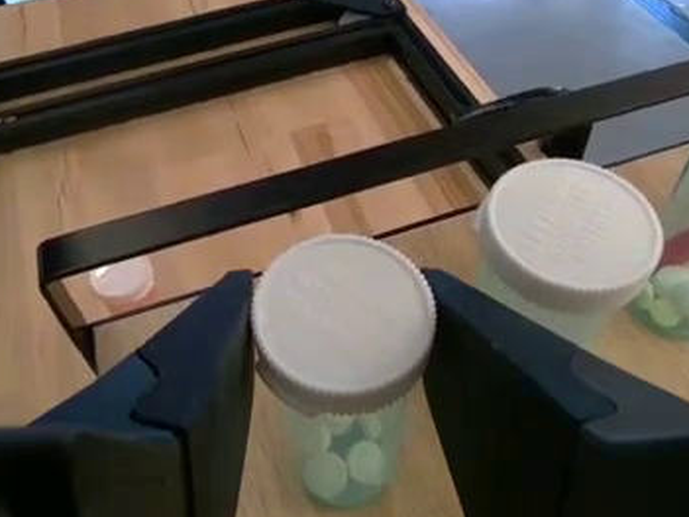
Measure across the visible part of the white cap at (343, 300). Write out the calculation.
True size ≈ 2.7 cm
Edge pixels: (343, 234), (343, 411)
Size in the image = 411 − 234 = 177 px
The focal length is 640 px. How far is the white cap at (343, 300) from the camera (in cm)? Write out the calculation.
Depth = focal length × true size / size in the image = 640 × 2.7 / 177 = 9.8 cm
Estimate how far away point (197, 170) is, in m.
0.40
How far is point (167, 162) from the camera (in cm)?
40.8
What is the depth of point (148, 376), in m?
0.07
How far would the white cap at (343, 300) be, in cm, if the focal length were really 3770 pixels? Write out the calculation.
Depth = focal length × true size / size in the image = 3770 × 2.7 / 177 = 57.5 cm
